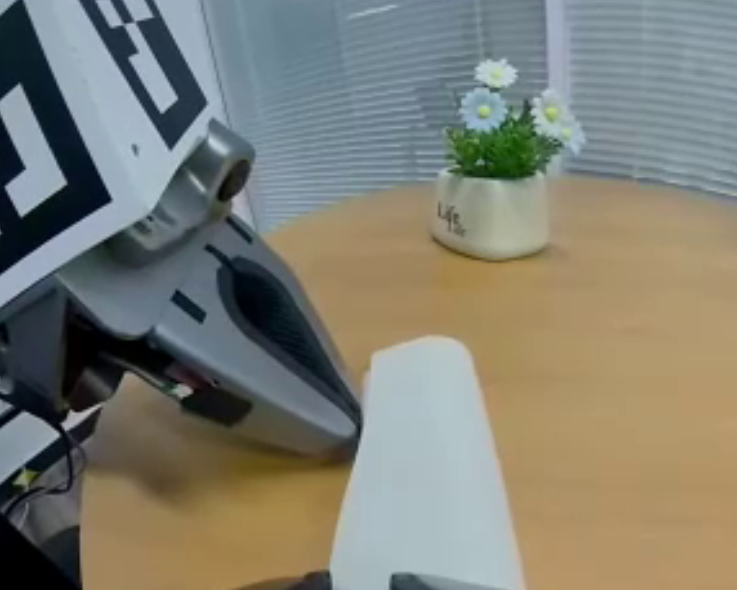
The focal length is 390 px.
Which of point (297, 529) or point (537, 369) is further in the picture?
point (537, 369)

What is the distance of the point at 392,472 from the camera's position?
0.144 m

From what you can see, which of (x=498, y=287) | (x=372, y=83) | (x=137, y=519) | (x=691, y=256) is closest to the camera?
(x=137, y=519)

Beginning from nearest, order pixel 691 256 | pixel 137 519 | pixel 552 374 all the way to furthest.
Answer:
pixel 137 519, pixel 552 374, pixel 691 256

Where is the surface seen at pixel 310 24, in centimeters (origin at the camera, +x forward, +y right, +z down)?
(111.0, -16.6, -82.8)

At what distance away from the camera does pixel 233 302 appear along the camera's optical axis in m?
0.144

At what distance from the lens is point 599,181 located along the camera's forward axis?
2.450 feet

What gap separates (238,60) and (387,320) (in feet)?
4.684

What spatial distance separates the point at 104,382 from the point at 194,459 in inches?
3.33

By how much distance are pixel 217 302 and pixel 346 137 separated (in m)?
1.188

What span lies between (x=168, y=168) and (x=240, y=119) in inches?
61.62

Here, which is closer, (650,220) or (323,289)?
(323,289)

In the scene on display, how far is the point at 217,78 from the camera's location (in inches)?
56.00

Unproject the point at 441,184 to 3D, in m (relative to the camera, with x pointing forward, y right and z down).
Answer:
(0.423, 0.078, -0.120)

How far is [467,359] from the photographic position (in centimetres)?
21.5

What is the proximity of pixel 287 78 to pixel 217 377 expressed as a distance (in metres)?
1.366

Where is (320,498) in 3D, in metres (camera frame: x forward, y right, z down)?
(0.165, -0.022, 0.095)

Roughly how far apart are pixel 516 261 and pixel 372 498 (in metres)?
0.319

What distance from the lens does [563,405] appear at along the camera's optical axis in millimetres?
206

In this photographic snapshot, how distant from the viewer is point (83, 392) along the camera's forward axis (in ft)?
0.442

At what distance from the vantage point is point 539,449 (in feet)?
0.589

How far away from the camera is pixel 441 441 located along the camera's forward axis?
15.3cm

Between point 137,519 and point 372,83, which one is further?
point 372,83
